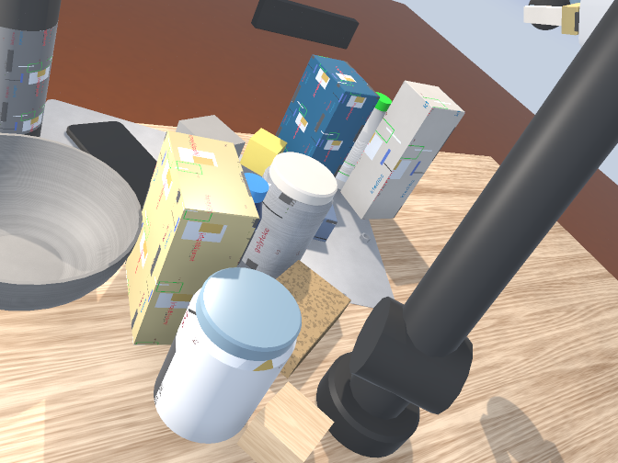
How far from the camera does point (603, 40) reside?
1.134ft

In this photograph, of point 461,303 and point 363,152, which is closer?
point 461,303

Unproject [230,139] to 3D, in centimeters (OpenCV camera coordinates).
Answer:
(-9.9, -11.6, 68.7)

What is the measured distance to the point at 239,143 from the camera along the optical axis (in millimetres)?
688

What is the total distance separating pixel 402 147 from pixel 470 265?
344mm

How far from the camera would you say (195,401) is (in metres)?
0.404

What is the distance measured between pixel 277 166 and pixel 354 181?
0.260 m

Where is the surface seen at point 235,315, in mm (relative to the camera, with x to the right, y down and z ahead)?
(-51, 59, 383)

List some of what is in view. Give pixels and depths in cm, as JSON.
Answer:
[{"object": "cube", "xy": [262, 151], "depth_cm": 74.8}, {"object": "box", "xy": [327, 112], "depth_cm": 72.1}, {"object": "jar", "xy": [226, 354], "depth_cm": 37.4}, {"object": "block", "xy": [285, 429], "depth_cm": 43.2}]

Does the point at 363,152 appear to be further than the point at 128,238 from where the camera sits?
Yes

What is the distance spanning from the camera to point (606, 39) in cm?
34.4

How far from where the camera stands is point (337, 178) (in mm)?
822

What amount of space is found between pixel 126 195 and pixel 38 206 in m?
0.093

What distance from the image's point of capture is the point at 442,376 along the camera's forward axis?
0.443 m

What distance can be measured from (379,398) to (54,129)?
0.487m

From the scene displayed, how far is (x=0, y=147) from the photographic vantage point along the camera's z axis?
1.626 feet

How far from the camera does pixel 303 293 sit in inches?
22.60
